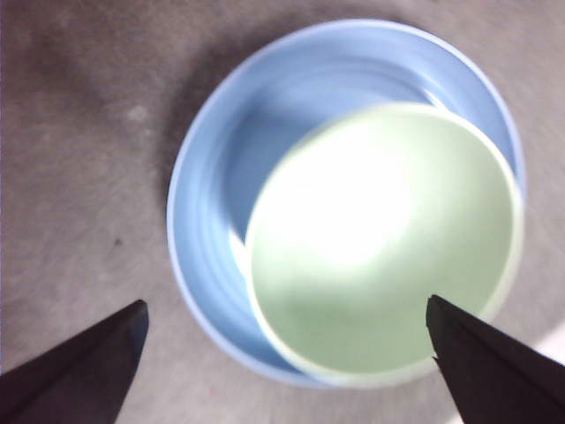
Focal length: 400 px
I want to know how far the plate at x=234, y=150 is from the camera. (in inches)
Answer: 8.1
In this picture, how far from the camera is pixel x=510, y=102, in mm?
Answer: 242
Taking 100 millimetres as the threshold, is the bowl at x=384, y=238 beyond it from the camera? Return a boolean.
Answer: true
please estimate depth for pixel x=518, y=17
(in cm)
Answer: 22.9
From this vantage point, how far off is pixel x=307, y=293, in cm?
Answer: 21.7
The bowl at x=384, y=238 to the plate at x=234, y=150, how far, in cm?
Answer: 10.1
